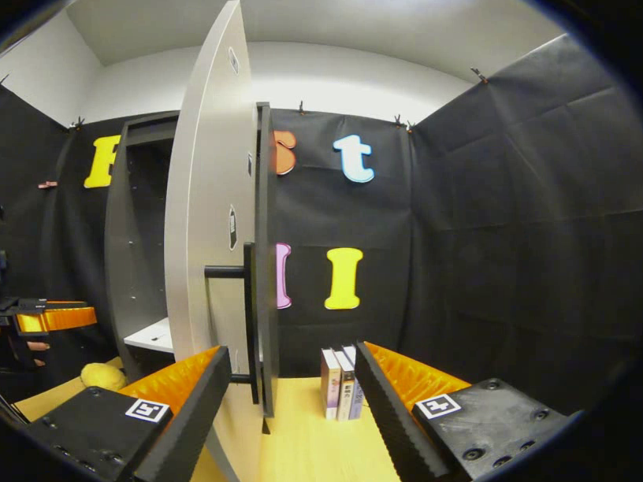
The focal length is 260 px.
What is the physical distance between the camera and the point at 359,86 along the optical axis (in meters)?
1.53

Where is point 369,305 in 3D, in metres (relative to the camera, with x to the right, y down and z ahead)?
(0.240, 0.356, 1.174)

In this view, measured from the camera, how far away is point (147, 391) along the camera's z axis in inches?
2.84

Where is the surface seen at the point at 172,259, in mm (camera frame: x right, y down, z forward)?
(-84, 13, 125)

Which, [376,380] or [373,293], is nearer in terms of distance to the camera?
[376,380]

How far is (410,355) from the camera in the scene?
112.4cm

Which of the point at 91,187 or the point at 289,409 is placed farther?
the point at 91,187

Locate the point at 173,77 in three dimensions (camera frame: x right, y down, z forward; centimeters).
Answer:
(-86.9, -114.8, 103.8)

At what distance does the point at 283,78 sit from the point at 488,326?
6.276 feet

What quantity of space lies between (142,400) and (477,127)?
3.743 ft

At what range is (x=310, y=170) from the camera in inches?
44.72

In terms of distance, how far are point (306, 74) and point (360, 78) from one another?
439 mm

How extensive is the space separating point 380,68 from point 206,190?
229.8cm

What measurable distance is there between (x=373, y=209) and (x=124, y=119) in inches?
56.14

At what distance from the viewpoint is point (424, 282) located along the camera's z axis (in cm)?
112.5

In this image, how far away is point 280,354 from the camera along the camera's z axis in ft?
3.53

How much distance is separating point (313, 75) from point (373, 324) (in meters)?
1.84

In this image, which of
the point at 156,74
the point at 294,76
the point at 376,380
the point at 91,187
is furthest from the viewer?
the point at 294,76

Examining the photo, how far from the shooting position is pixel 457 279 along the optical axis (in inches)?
36.08

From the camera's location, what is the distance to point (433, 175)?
1097 mm

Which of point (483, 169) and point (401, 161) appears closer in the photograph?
point (483, 169)

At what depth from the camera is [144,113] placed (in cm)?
95.4

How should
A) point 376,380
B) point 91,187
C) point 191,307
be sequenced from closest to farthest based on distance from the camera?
point 376,380
point 191,307
point 91,187
